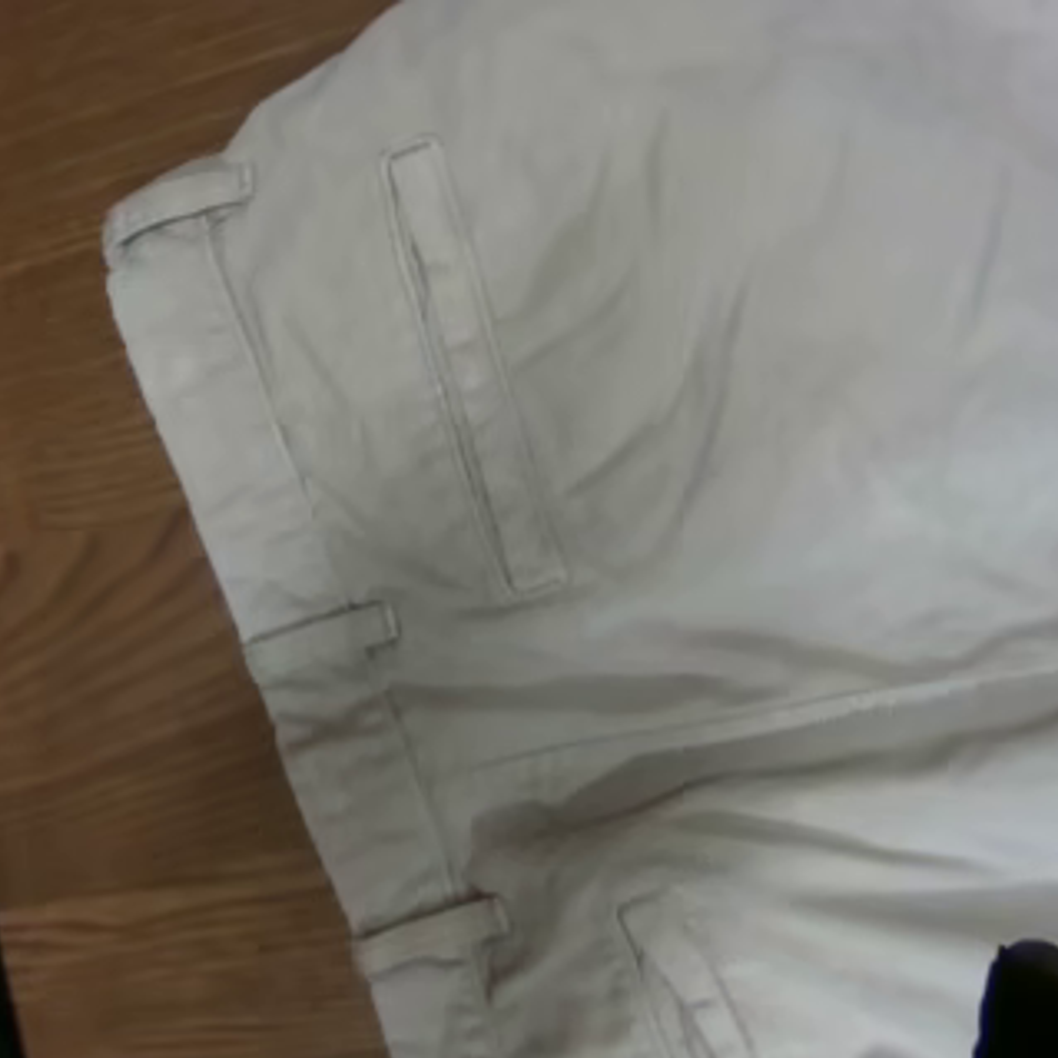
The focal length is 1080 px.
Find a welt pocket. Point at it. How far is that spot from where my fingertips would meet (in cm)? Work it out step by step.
Where the fingertips would meet: at (464, 981), depth ≈ 9.5 cm
Welt pocket: at (439, 263), depth ≈ 34.5 cm
Ahead = object depth - fingertip depth = 34.5 - 9.5 = 25.0 cm
Right of the fingertips ≈ -1.1 cm
Down from the fingertips ≈ -14.2 cm
Straight-line distance = sqrt(ahead^2 + right^2 + down^2) = sqrt(25.0^2 + (-1.1)^2 + (-14.2)^2) = 28.8 cm
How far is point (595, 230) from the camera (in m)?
0.339
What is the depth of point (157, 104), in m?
0.351
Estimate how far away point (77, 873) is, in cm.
37.5
